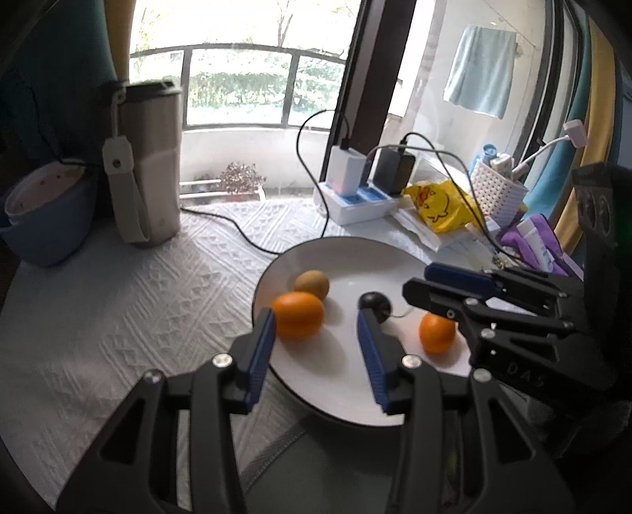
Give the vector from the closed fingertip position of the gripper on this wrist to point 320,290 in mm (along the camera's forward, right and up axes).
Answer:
(55, 5, 8)

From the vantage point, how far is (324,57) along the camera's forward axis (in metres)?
1.390

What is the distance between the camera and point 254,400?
0.071 metres

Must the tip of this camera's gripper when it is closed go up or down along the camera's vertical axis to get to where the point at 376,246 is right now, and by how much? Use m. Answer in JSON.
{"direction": "up", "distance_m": 0.044}

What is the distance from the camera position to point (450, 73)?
114.9 cm

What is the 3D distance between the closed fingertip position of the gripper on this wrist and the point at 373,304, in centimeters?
6.1

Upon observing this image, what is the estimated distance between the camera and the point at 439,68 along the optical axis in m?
1.301

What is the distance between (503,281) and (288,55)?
1896mm

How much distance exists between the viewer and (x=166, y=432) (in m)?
0.048

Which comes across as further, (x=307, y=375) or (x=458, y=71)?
(x=458, y=71)

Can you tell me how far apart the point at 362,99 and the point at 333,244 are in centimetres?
25.9

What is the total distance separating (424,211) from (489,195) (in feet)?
0.596

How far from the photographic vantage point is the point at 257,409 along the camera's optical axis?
0.419 feet

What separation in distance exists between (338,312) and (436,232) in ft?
0.623

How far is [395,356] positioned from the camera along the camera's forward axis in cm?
8.0

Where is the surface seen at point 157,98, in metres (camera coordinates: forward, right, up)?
(0.130, -0.122, 0.123)

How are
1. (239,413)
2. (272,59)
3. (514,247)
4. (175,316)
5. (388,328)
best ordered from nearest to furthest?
(239,413)
(175,316)
(388,328)
(514,247)
(272,59)

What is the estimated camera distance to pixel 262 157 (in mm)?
1623

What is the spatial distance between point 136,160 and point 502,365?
0.263 metres

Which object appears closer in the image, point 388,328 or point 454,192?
point 388,328

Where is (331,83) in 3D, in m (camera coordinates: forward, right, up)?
(1.574, 0.139, 1.365)

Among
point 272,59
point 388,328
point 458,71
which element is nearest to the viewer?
point 388,328

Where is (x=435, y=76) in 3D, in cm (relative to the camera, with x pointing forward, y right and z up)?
(139.7, 99.2, 146.3)

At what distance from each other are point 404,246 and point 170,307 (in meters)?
0.267

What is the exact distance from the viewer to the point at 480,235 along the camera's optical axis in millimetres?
342

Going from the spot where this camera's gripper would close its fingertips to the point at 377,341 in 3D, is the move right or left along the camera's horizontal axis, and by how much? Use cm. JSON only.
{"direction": "right", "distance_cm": 2.6}

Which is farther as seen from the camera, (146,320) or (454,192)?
(454,192)
